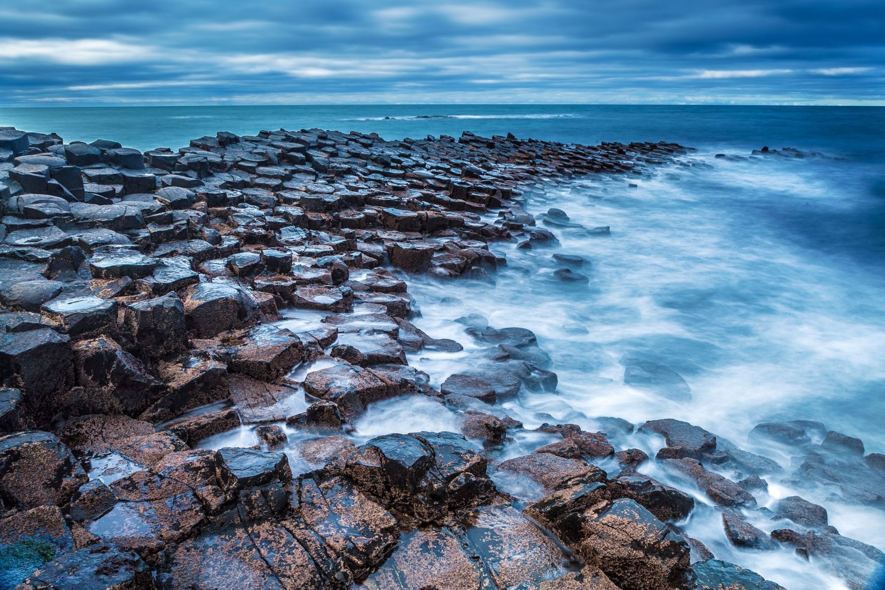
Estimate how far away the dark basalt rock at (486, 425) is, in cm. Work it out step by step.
Opposite edges: (462, 423), (505, 434)
Actual size ≈ 30.5 cm
Size in the image = √((505 − 462)² + (434 − 423)²) = 44 px
Focal length ≈ 530 px
Distance = focal length × actual size / size in the image = 530 × 30.5 / 44 = 367.4 cm
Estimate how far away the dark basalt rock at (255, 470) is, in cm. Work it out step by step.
Opposite edges: (225, 467), (287, 457)
Actual size ≈ 29.3 cm
Size in the image = √((287 − 225)² + (467 − 457)²) = 63 px
Distance = focal length × actual size / size in the image = 530 × 29.3 / 63 = 246.5 cm
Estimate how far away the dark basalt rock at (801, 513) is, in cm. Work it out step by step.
Opposite edges: (777, 501), (827, 523)
Actual size ≈ 35.3 cm
Size in the image = √((827 − 777)² + (523 − 501)²) = 55 px
Distance = focal length × actual size / size in the image = 530 × 35.3 / 55 = 340.2 cm
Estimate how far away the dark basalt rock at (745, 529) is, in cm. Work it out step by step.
Opposite edges: (721, 515), (769, 547)
Actual size ≈ 33.9 cm
Size in the image = √((769 − 721)² + (547 − 515)²) = 58 px
Distance = focal length × actual size / size in the image = 530 × 33.9 / 58 = 309.8 cm
